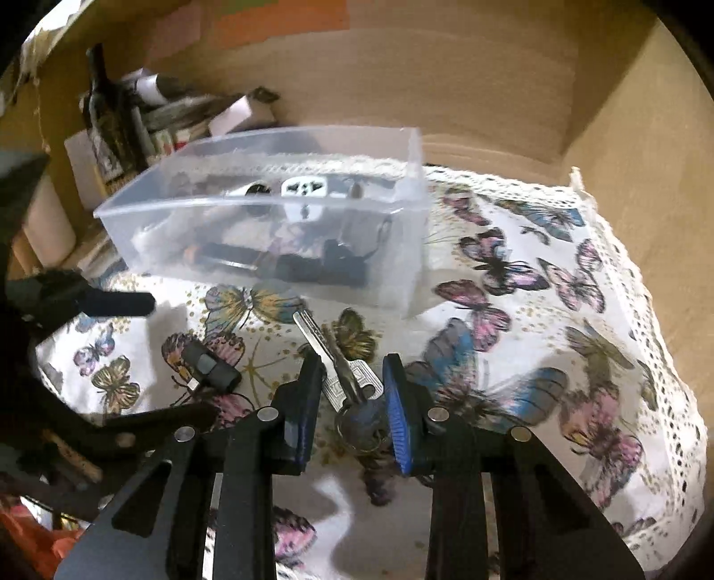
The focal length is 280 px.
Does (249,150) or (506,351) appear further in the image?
(249,150)

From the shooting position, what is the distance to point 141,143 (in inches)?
10.35

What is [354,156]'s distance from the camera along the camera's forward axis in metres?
0.255

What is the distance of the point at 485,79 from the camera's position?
24.1 centimetres

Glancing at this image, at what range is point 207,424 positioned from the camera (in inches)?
4.08

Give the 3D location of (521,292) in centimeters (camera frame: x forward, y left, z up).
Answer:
(17.4, -12.6, 0.2)

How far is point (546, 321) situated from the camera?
148 millimetres

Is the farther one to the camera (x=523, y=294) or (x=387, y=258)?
(x=523, y=294)

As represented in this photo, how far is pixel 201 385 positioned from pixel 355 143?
0.242 meters

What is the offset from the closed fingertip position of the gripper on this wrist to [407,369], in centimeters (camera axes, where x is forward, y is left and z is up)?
(1.0, -2.9, -0.2)

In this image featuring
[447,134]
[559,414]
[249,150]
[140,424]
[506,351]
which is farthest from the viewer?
[447,134]

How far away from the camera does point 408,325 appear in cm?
15.9

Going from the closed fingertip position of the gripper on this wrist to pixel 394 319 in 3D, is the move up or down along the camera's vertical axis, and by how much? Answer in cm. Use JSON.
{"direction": "up", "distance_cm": 2.2}

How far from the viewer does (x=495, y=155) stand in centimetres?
31.5

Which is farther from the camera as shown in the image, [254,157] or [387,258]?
[254,157]

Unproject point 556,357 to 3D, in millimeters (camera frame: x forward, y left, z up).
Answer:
(115, -111, -33)

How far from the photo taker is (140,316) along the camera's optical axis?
0.490 ft

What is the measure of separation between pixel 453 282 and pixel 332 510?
0.512ft

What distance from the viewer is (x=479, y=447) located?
66mm

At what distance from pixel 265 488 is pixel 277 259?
125mm

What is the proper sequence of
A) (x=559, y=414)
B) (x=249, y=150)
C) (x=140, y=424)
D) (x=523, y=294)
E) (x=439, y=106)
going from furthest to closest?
(x=439, y=106)
(x=249, y=150)
(x=523, y=294)
(x=559, y=414)
(x=140, y=424)

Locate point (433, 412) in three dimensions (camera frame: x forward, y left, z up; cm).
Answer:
(7.8, -2.6, -3.7)

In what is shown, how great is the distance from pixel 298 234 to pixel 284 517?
0.137 metres

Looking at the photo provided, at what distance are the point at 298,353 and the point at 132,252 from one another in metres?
0.172

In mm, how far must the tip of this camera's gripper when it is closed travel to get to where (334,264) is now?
58

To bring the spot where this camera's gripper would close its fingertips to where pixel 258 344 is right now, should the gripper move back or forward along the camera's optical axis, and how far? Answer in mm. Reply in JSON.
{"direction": "forward", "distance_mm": 24}

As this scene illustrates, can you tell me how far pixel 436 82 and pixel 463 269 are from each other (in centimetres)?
27.1
